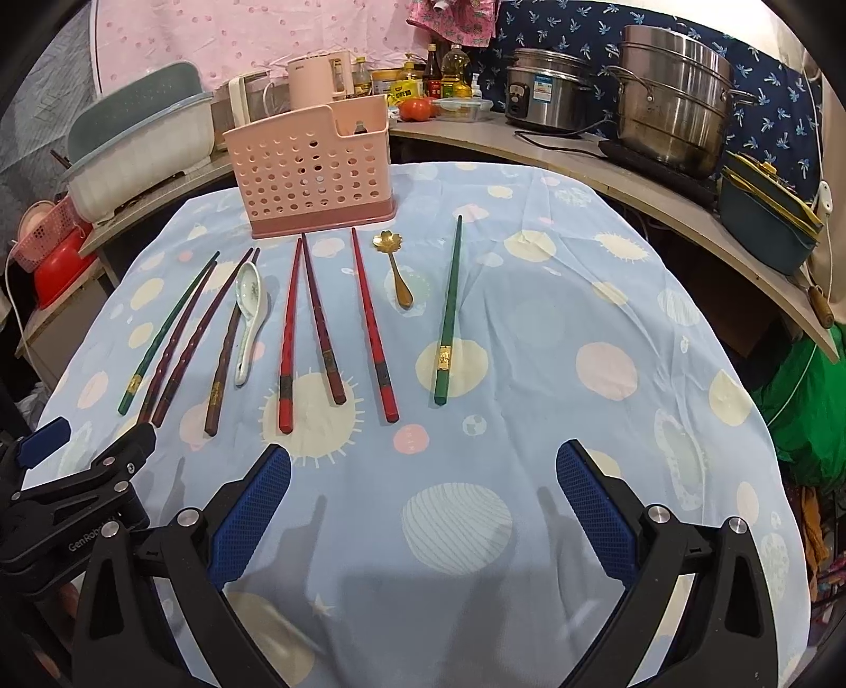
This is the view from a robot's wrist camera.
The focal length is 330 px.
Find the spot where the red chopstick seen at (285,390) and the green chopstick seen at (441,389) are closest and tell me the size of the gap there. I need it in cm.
8.5
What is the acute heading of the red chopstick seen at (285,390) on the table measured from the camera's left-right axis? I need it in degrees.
78
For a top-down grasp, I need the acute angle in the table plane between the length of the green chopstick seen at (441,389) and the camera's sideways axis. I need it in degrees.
82
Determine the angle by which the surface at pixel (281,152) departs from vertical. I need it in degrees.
0
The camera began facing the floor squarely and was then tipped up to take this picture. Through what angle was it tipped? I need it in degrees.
44
